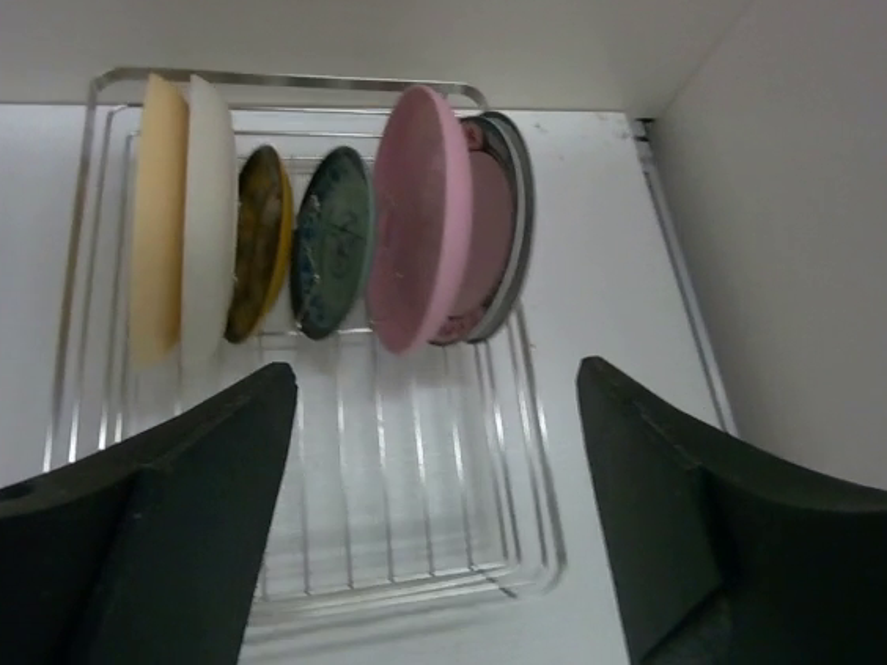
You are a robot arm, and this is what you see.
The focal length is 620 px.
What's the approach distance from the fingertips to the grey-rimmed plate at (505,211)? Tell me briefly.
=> 9.4 in.
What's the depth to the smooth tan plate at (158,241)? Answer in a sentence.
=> It's 13.3 in away.
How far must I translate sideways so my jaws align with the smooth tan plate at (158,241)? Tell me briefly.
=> Maybe 6.2 in to the left.
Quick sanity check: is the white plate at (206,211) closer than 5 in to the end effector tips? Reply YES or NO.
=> NO.
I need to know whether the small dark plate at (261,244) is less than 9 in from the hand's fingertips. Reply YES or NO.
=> NO.
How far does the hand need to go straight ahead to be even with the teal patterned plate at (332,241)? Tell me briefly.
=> 9.5 in ahead.
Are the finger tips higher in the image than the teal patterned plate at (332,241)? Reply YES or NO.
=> NO.
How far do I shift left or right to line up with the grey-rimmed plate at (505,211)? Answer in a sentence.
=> That's 1.6 in to the right.
